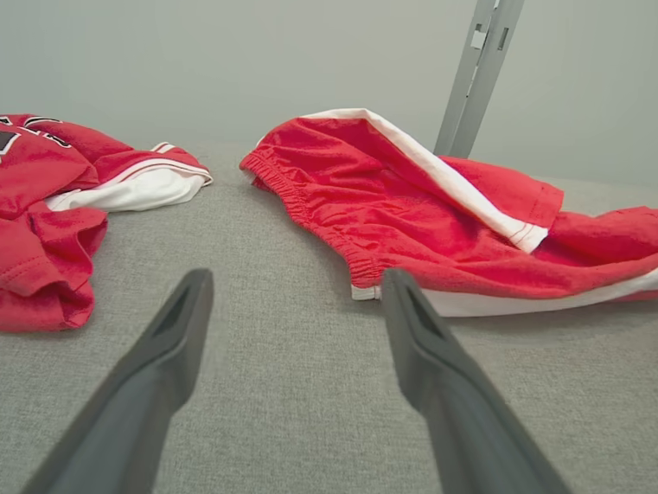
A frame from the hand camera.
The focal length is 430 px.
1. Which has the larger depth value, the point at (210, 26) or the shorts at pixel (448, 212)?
the point at (210, 26)
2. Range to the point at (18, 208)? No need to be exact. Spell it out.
twenty-six centimetres
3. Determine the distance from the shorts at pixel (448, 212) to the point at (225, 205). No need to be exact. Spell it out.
eighteen centimetres
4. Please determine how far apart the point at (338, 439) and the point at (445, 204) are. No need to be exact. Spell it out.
twenty-two centimetres
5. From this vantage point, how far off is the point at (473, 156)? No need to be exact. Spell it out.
eighty-seven centimetres
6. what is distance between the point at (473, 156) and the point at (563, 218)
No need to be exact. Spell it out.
fifty-five centimetres
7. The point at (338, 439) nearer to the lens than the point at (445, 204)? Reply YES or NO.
YES
